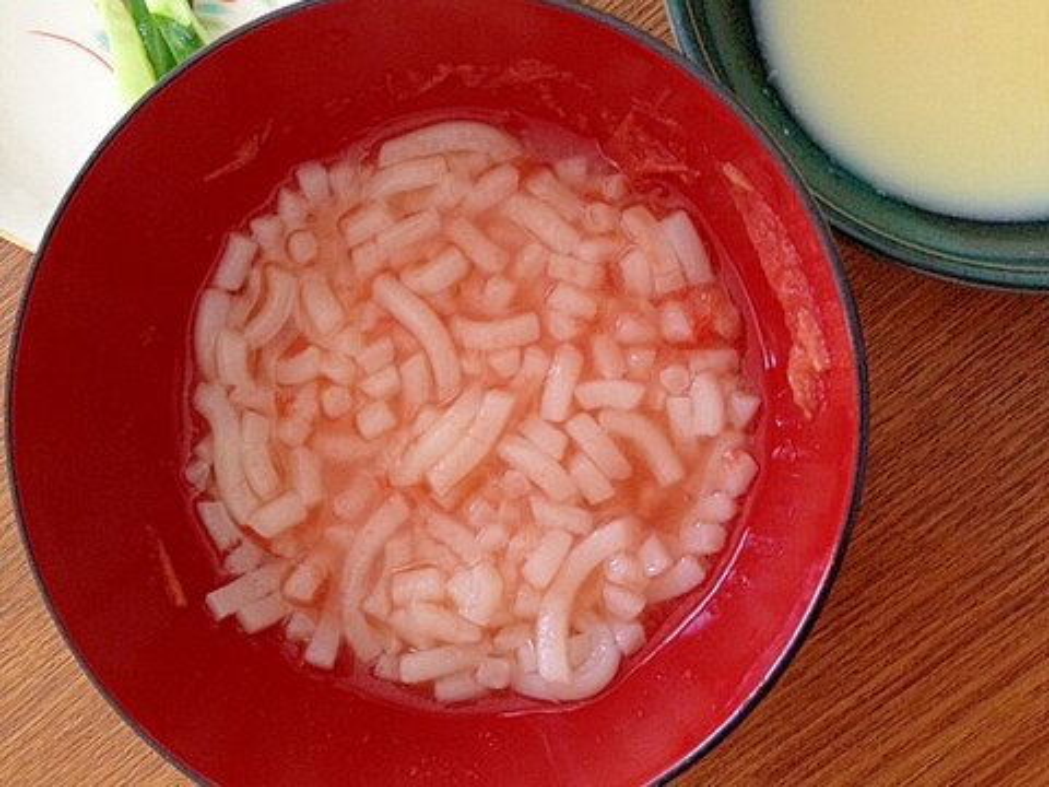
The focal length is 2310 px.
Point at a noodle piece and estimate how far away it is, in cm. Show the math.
Pixel: (363, 571)
Edge pixels: (357, 656), (390, 497)
Size in pixels = √((390 - 357)² + (656 - 497)²) = 162 px
Real size ≈ 2.1 cm
Distance = focal length × real size / size in pixels = 2310 × 2.1 / 162 = 29.9 cm
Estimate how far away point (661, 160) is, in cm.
29.2
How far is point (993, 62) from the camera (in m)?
0.282
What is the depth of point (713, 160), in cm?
28.4
